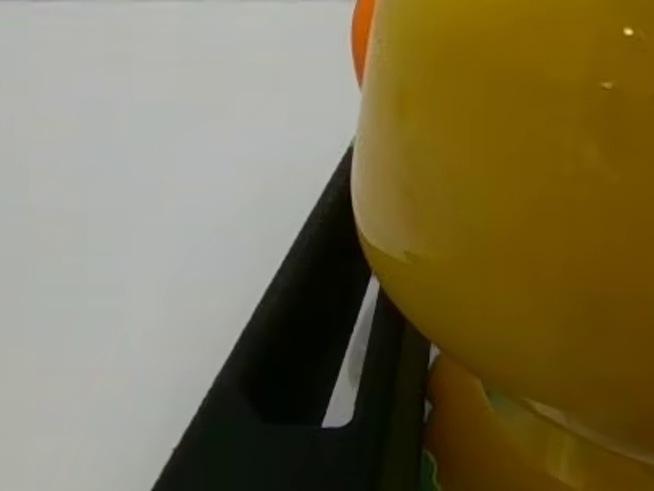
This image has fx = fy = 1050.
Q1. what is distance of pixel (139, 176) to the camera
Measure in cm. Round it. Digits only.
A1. 39

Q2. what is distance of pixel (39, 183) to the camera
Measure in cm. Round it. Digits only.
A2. 40

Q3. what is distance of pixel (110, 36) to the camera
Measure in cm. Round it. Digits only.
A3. 44

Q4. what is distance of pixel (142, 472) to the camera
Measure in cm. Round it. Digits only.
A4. 34

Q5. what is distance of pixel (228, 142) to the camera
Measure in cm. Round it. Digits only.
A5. 39

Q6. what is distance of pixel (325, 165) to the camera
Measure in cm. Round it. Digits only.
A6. 38

